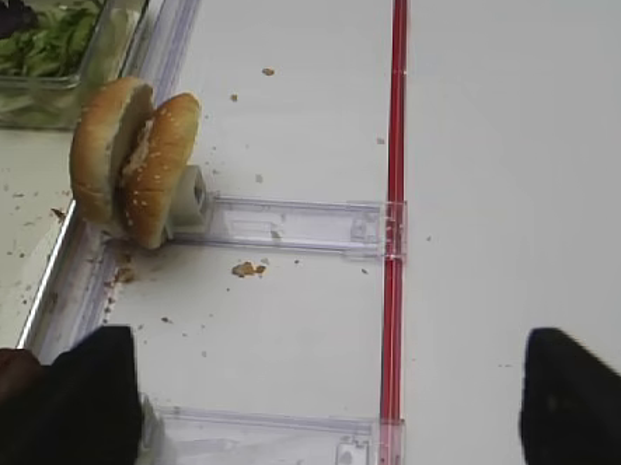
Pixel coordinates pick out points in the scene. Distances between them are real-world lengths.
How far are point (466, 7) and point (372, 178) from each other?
0.622ft

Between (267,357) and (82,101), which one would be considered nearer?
(267,357)

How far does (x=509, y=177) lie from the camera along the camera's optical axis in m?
0.430

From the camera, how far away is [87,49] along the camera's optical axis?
439 mm

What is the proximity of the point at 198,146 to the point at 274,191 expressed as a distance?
0.209ft

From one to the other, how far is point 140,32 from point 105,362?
430mm

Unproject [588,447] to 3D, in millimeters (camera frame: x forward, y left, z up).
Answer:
(94, -37, -29)

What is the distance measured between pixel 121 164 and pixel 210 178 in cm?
9.0

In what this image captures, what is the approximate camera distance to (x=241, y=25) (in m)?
0.518

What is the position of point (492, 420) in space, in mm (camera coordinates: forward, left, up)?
(345, -91, -93)

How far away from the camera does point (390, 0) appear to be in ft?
1.745

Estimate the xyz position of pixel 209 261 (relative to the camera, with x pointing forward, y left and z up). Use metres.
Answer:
(0.401, 0.058, -0.016)

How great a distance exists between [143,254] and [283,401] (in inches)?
4.82

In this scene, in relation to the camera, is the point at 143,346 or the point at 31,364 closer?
the point at 31,364

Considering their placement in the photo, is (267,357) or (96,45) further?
(96,45)

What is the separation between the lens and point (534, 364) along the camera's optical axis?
0.111 metres

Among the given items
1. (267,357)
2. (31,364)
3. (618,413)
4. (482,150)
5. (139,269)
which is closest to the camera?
(618,413)

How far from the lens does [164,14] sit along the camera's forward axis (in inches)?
20.73

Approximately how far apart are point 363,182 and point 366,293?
0.258 ft

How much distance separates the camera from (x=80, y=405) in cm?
9.7

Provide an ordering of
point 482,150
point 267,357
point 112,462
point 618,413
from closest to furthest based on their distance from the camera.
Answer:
point 618,413 < point 112,462 < point 267,357 < point 482,150

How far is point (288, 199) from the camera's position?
424 mm

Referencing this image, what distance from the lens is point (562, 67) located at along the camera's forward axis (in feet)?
1.589
